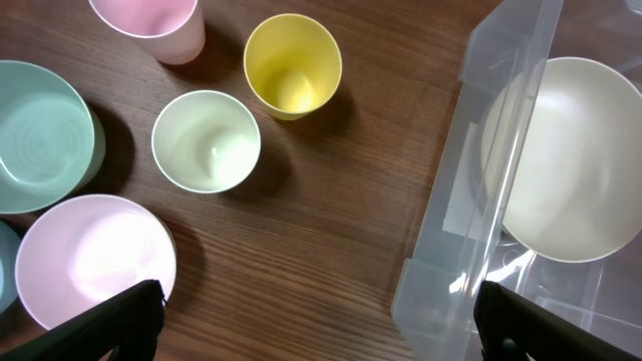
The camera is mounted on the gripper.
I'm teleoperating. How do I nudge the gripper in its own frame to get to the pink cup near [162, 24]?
I'd say 15.6 centimetres left, 7.1 centimetres up and 27.9 centimetres forward.

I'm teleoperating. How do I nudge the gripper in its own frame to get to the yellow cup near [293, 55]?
I'd say 2.6 centimetres left, 4.4 centimetres up and 25.7 centimetres forward.

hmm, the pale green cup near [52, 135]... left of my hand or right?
From what I can see, left.

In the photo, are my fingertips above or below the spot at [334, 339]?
In the photo, the fingertips are above the spot at [334, 339].

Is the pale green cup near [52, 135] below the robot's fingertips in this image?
No.

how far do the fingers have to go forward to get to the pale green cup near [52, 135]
Around 21.6 centimetres to go.

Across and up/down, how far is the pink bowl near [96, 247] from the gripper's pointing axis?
To line the gripper up with the pink bowl near [96, 247] in its own frame, it should move 21.1 centimetres left and 11.7 centimetres down.

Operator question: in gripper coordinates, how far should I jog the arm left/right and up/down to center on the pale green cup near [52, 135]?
The sideways and vertical offset from the gripper's axis to the pale green cup near [52, 135] is 24.9 centimetres left and 2.2 centimetres down.

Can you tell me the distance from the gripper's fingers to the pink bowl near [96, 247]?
The fingertips are 29.7 centimetres from the pink bowl.

